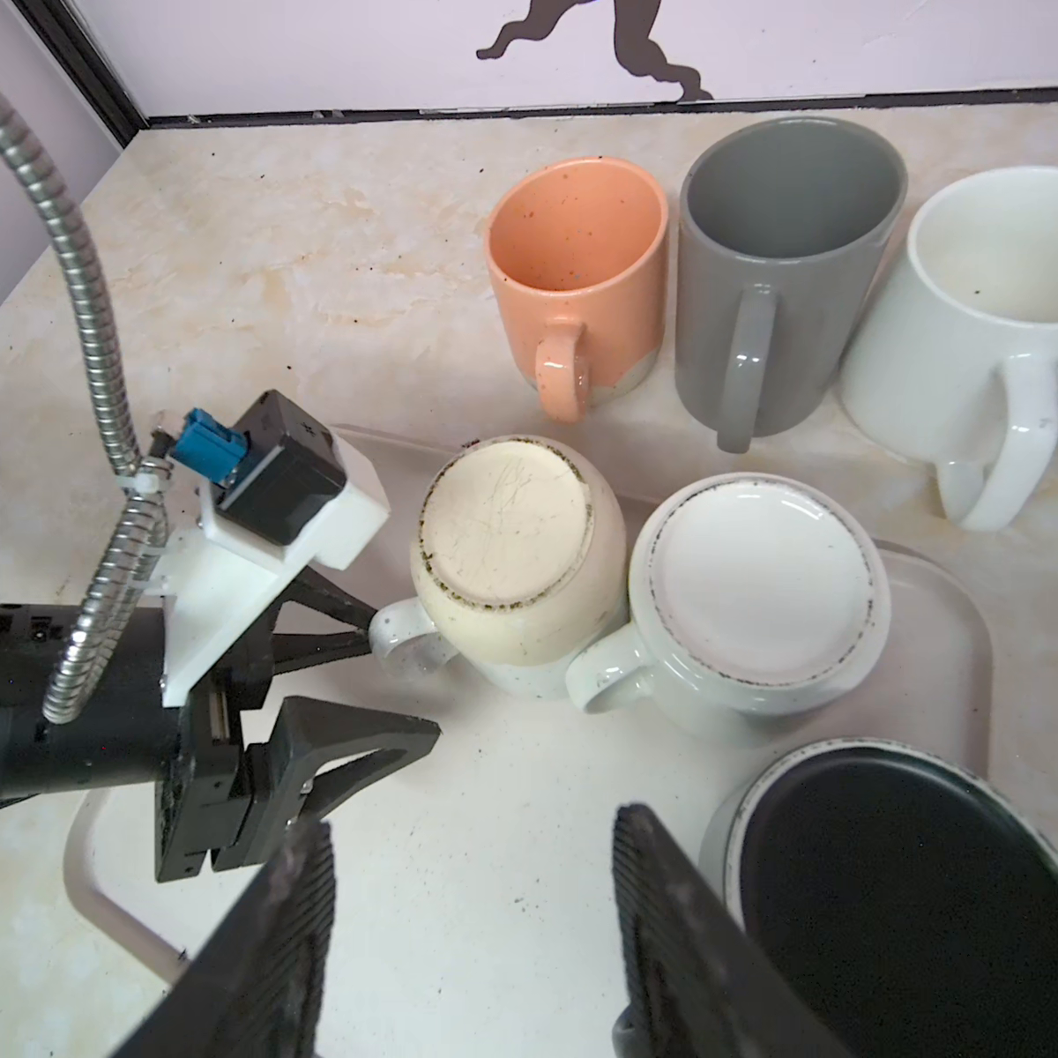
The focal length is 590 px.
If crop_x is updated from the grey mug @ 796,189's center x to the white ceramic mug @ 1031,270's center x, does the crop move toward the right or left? right
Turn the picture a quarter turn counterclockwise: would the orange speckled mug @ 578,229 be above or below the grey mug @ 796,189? below
